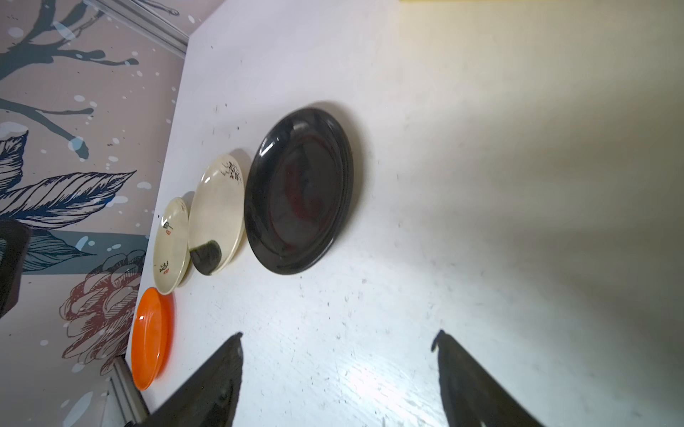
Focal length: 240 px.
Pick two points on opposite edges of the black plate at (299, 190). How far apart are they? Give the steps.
Real size ~ 14.5 cm
Edges: (290, 274), (307, 107)
Size in the image = sqrt((307 - 290)**2 + (274 - 107)**2) = 168 px
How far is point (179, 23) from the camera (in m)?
0.56
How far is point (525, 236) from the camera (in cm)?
12.7
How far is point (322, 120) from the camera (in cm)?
21.4
